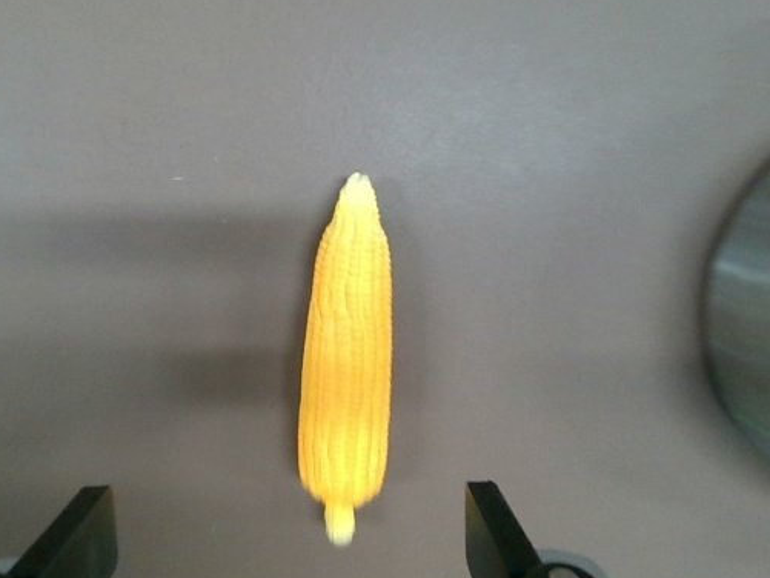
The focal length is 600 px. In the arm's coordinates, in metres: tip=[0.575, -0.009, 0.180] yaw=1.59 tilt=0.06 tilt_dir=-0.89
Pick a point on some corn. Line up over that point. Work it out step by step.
Corn: at (346, 385)
Where the gripper would land: (319, 352)
Offset right in the image ~ 0.014 m
Offset up in the image ~ -0.016 m
Image right, in the arm's axes = (cos(yaw), sin(yaw)) = (cos(1.59), sin(1.59)) = (-0.019, 1.000)
Image up, in the arm's axes = (-sin(yaw), cos(yaw)) = (-1.000, -0.019)
Move = offset right * image right + offset up * image up = 0.014 * (-0.019, 1.000) + (-0.016) * (-1.000, -0.019) = (0.016, 0.014) m
Goal = tip + move = (0.575, -0.009) + (0.016, 0.014) = (0.591, 0.005) m
Length of the move = sqrt(0.016**2 + 0.014**2) = 0.021 m
Lined up already (within 0.02 m)? 0.021 >= 0.02, so no
